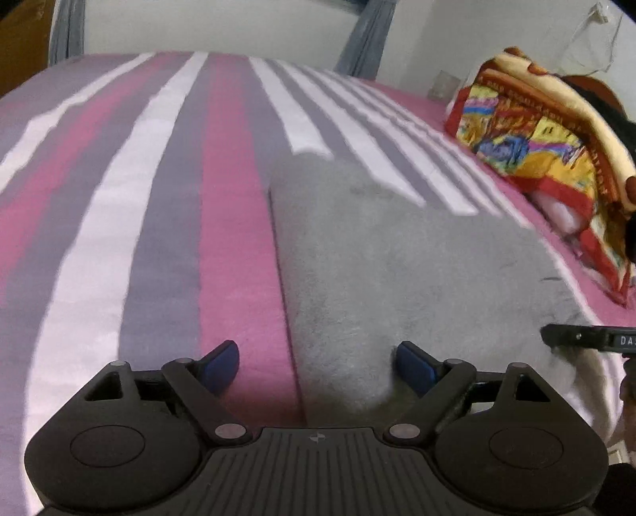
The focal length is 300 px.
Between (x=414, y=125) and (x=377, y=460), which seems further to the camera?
(x=414, y=125)

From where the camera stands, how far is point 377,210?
20.9 centimetres

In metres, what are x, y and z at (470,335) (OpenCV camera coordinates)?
(0.096, 0.037, 0.164)

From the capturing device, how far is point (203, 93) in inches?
14.61

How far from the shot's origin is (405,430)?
60 mm

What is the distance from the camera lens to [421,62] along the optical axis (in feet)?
4.841

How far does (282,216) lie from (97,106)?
0.340 meters

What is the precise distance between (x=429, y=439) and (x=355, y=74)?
6.223 feet

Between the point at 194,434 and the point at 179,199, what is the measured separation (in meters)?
0.181

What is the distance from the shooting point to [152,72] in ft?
1.413

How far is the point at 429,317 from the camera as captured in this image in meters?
0.164

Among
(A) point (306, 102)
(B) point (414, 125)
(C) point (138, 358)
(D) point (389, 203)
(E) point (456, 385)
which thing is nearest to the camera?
(E) point (456, 385)

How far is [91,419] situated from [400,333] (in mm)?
142

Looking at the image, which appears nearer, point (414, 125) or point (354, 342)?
point (354, 342)

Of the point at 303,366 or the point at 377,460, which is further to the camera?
the point at 303,366

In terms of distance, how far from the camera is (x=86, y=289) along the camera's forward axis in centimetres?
12.8

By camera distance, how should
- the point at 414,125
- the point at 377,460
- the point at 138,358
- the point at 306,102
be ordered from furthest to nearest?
the point at 414,125 > the point at 306,102 > the point at 138,358 > the point at 377,460

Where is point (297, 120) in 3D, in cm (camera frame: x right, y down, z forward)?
(-2.6, -22.2, 37.7)

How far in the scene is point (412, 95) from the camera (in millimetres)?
1120

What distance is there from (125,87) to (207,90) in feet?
0.491

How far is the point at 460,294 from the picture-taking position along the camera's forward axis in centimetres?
18.4

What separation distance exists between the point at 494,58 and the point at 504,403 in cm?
104.3

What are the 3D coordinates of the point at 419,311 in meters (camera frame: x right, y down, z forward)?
(0.060, 0.020, 0.165)
